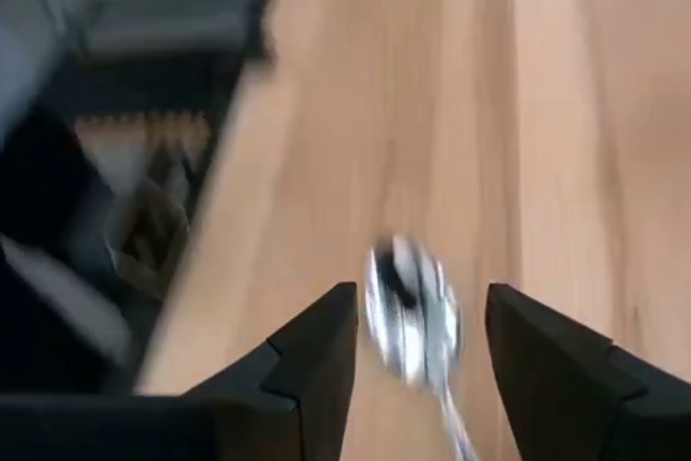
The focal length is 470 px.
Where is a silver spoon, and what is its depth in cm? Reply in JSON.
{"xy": [411, 307], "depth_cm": 20.1}
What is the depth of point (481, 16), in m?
0.305
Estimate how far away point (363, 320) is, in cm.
22.1
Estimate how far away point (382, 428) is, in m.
0.197
